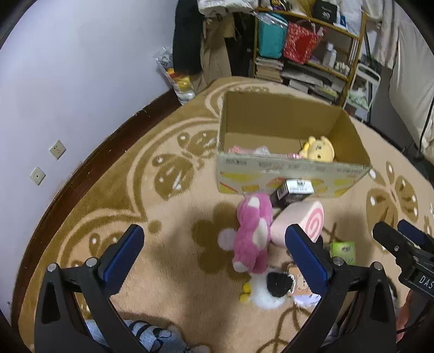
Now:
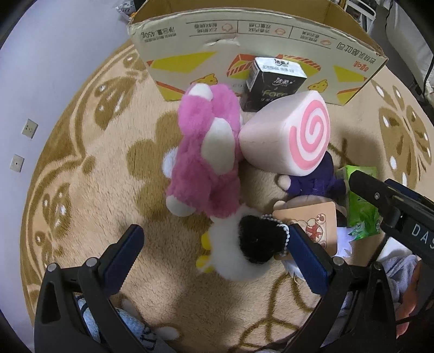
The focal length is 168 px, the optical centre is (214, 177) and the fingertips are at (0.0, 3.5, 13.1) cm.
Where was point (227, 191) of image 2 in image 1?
[262, 259]
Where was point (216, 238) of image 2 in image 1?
[254, 284]
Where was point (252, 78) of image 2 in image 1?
[282, 192]
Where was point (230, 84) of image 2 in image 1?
[267, 192]
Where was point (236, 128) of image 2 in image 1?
[269, 223]
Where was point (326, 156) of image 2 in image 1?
[319, 238]
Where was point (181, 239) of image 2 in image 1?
[227, 285]
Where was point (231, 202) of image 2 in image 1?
[263, 265]
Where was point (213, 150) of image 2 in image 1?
[258, 237]
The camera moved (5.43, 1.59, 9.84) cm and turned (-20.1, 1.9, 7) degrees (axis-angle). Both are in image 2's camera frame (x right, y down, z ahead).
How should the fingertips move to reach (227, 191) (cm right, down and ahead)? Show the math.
Match in image 1: (262, 259)
Lens distortion: too large to triangulate
Estimated depth ≈ 11.7 cm
Right of the camera = (x - centre x) * depth / focal length = (227 - 214) * 11.7 / 168 = 0.9 cm
Down from the camera = (y - centre y) * depth / focal length = (191 - 177) * 11.7 / 168 = 1.0 cm
Offset = (right, down, depth) - fingertips = (0.9, 1.0, 11.7) - (0.0, 3.5, 13.1) = (0.9, -2.5, -1.4) cm
Would the fingertips close on that exact spot? no
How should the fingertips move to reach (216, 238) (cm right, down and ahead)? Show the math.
Match in image 1: (254, 284)
Lens distortion: too large to triangulate
Estimated depth ≈ 11.0 cm
Right of the camera ≈ 0.1 cm
Down from the camera ≈ 4.2 cm
Offset = (right, down, depth) - fingertips = (0.1, 4.2, 11.0) - (0.0, 3.5, 13.1) = (0.1, 0.7, -2.1) cm
Would the fingertips close on that exact spot? yes
